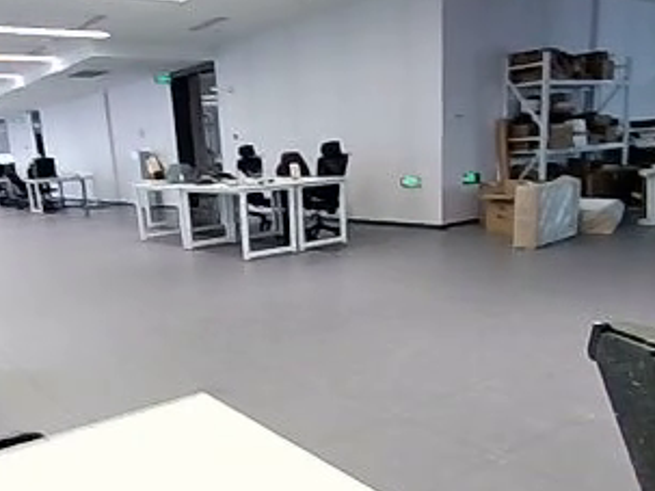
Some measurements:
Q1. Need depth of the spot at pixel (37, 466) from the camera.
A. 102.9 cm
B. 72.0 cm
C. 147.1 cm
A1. B

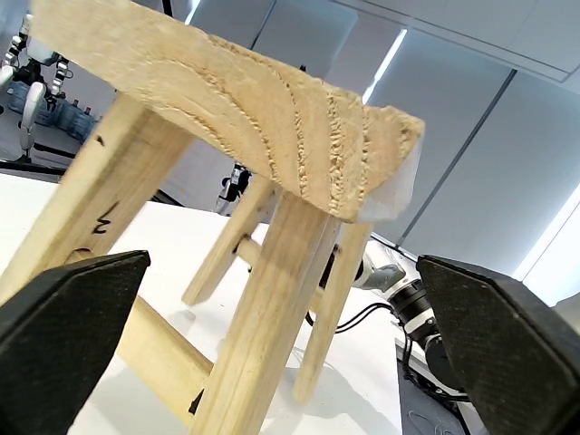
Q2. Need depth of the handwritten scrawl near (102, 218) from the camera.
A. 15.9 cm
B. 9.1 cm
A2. A

